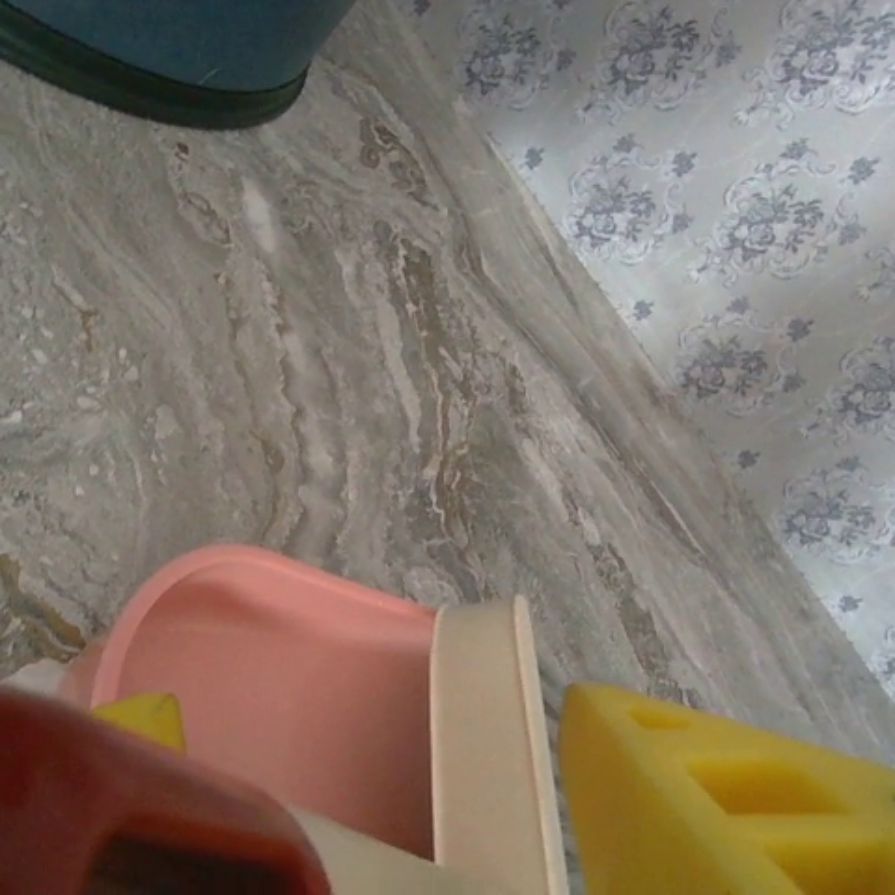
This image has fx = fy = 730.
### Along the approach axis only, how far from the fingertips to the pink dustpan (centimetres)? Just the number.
7.0

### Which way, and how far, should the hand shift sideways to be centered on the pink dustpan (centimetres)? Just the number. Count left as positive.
1.8

